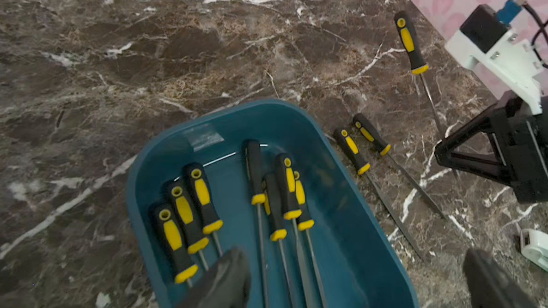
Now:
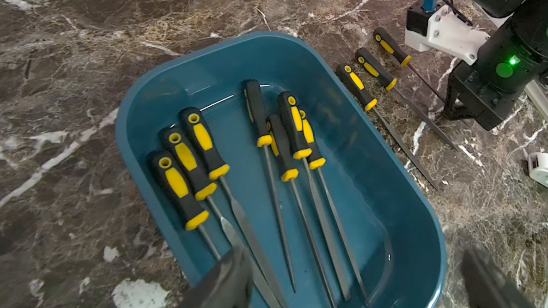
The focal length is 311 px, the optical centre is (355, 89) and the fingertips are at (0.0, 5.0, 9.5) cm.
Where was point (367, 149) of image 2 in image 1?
[354, 214]
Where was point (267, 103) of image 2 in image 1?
[265, 163]
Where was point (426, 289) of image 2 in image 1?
out of view
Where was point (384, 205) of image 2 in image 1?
[366, 273]
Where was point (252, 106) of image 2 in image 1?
[250, 165]
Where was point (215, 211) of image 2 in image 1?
[204, 265]
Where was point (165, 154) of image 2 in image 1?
[165, 206]
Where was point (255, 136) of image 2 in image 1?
[250, 193]
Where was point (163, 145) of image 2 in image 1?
[165, 197]
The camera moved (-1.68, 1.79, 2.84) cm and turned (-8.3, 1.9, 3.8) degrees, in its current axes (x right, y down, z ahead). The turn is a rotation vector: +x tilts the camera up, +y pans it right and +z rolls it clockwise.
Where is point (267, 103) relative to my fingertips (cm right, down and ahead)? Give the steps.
Same point in image 1: (265, 163)
Lens distortion: small, but non-square pixels can throw off triangulation
Depth by eye ≈ 30.9 cm
Right of the camera = (x - centre x) × depth / focal length = (267 - 355) × 30.9 / 311 = -8.7 cm
Down from the camera = (y - centre y) × depth / focal length = (103 - 89) × 30.9 / 311 = 1.4 cm
From the fingertips = (right, down, depth) - fingertips = (-8.7, 1.4, 30.9) - (0.0, 5.0, 9.5) = (-8.7, -3.6, 21.4) cm
Between the fingers? no
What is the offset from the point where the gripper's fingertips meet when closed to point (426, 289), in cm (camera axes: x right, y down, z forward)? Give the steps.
Same point in image 1: out of view, so can't triangulate
Depth by eye ≈ 23.6 cm
Right of the camera ≈ 5.4 cm
Down from the camera ≈ 14.2 cm
From the fingertips = (right, down, depth) - fingertips = (5.4, 14.2, 23.6) - (0.0, 5.0, 9.5) = (5.4, 9.2, 14.1) cm
Between the fingers? no
